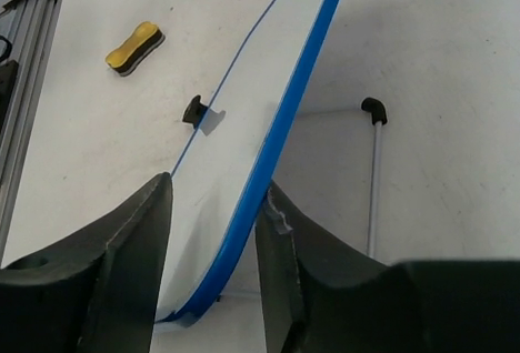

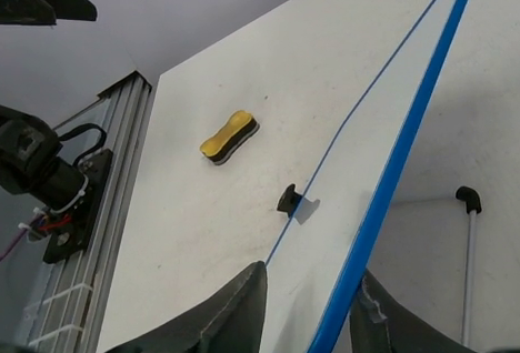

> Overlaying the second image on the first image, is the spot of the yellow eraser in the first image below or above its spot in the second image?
Above
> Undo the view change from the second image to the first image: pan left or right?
Left
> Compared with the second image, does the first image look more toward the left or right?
Right
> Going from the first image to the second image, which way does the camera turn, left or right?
Left
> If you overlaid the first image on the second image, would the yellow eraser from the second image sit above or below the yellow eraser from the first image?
Below
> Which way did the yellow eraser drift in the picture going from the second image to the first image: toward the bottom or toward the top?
Toward the top
